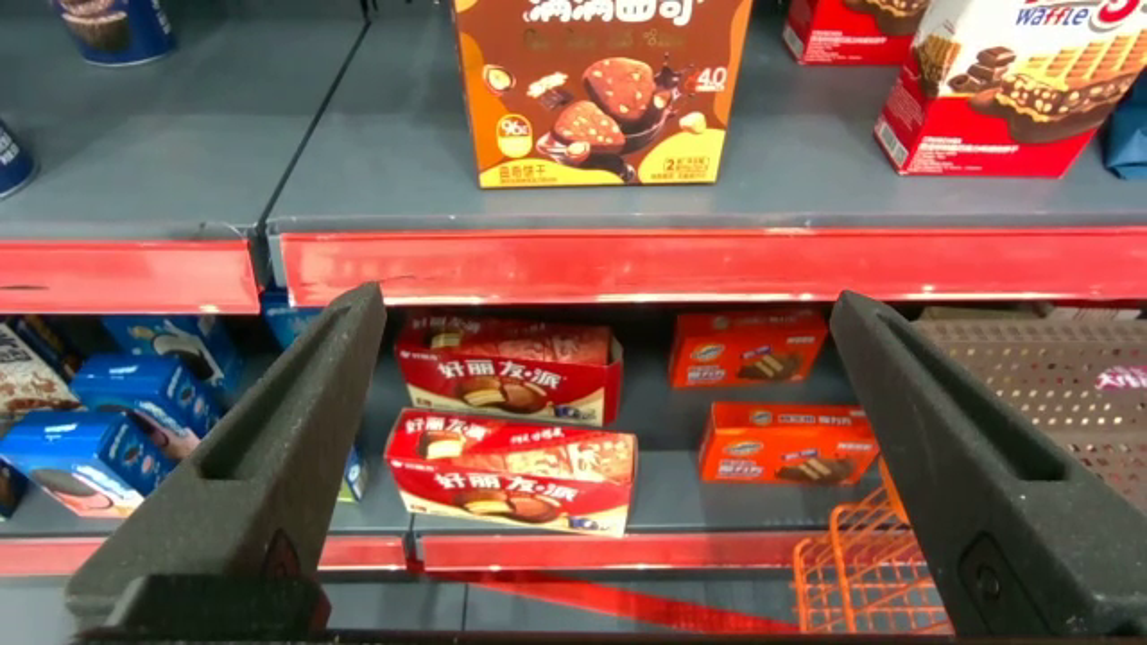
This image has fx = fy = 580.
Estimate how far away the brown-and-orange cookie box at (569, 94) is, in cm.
27.9
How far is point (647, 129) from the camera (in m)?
0.292
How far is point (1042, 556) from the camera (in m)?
0.066
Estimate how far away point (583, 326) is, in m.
0.623
